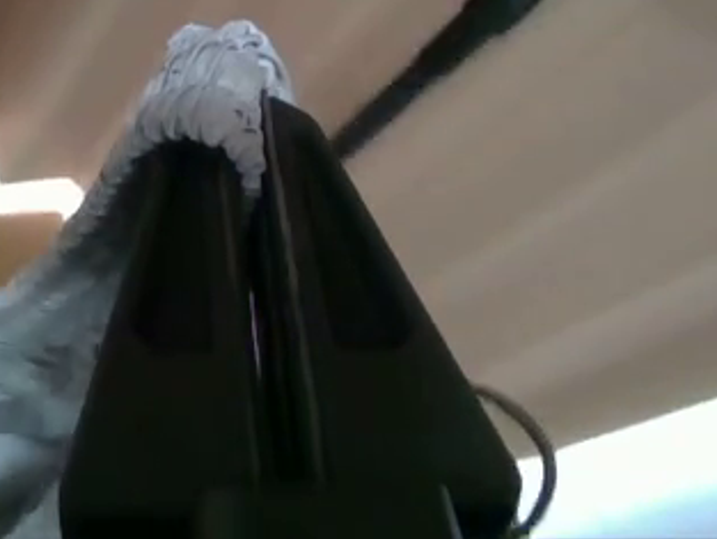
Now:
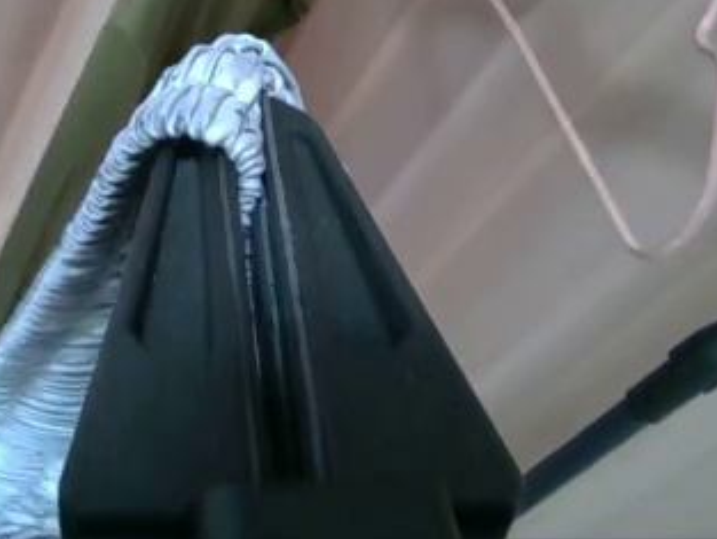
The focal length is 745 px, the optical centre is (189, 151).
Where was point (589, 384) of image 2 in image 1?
[395, 63]
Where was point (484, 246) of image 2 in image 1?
out of view
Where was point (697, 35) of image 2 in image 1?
out of view
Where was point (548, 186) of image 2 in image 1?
out of view
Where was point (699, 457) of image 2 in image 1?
[488, 122]
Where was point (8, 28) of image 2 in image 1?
out of view
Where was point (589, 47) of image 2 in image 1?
out of view
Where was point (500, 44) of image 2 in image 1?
out of view
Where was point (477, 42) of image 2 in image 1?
out of view
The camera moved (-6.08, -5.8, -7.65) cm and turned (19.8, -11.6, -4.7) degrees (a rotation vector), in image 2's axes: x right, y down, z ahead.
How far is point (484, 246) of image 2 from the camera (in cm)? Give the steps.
Same point in image 1: out of view, so can't triangulate
Depth by eye ~ 83.6 cm
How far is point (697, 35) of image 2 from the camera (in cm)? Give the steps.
Same point in image 1: out of view, so can't triangulate
Depth by eye ~ 66.7 cm
